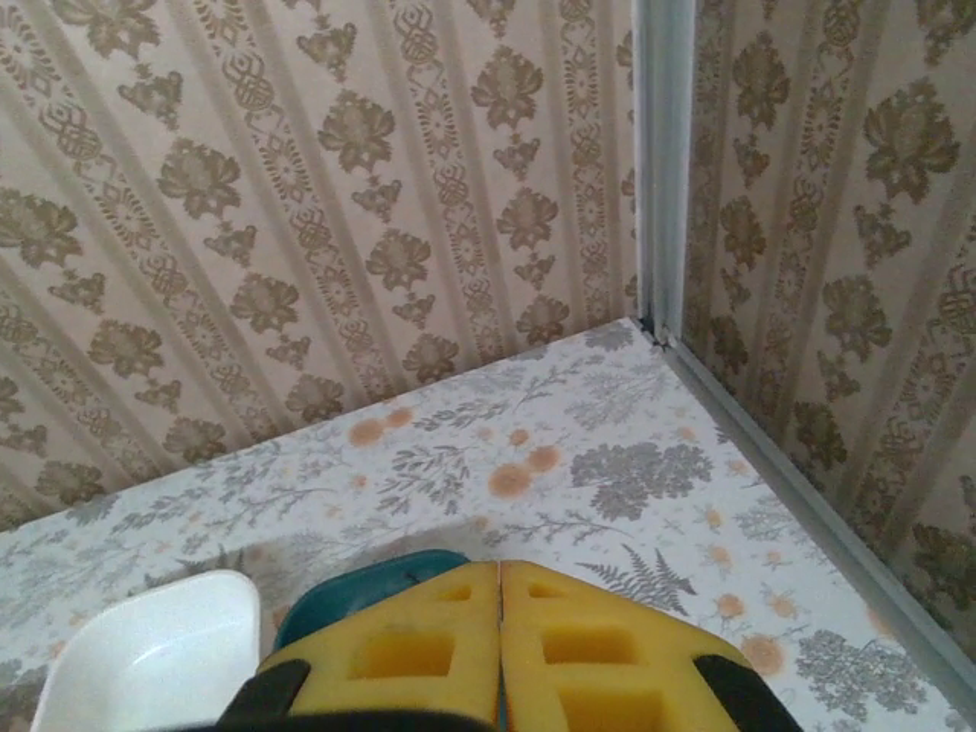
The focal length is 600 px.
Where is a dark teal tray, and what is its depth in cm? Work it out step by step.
Position in the image: (346, 593)
Edge pixels: (282, 623), (441, 551)
Size in the image = √((441 - 282)² + (623 - 551)²) = 175 px
Actual size ≈ 12.9 cm
Distance = focal length · actual size / size in the image = 600 · 12.9 / 175 = 44.2 cm
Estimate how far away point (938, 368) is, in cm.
38.4
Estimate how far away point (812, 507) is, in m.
0.536
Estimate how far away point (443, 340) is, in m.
0.694
